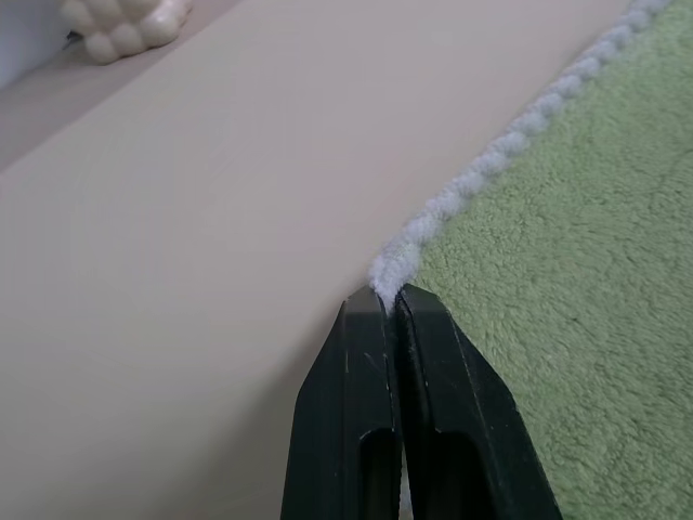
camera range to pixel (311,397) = 0.064 metres
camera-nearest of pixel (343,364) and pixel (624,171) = pixel (343,364)
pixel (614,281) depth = 0.100 metres
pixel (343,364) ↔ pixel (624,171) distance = 0.100 metres
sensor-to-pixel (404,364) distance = 0.074 metres
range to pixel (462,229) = 0.114 metres
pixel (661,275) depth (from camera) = 0.098 metres
